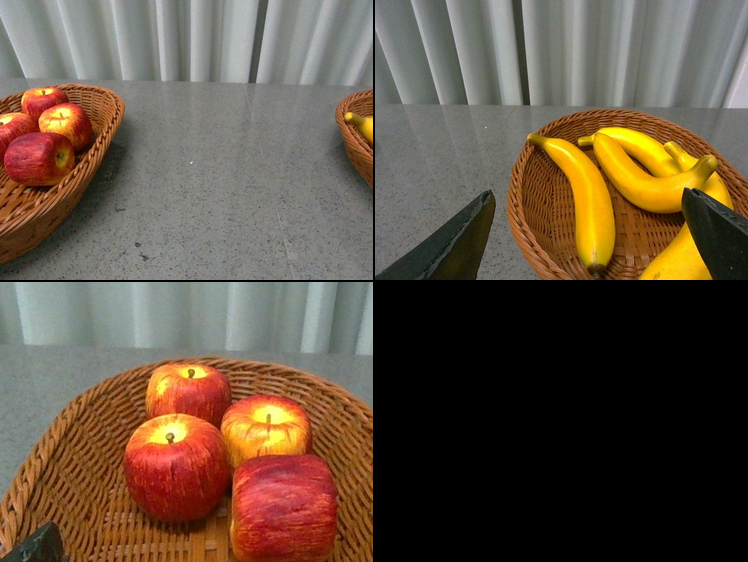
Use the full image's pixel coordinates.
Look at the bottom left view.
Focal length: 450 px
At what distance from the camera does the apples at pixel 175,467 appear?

10.8 inches.

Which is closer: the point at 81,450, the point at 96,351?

The point at 81,450.

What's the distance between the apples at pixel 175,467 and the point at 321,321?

17.4 inches.

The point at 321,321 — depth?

24.8 inches.

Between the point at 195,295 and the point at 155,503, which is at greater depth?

The point at 195,295.

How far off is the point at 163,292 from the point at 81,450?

14.5 inches.

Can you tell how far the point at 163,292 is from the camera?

25.0 inches.

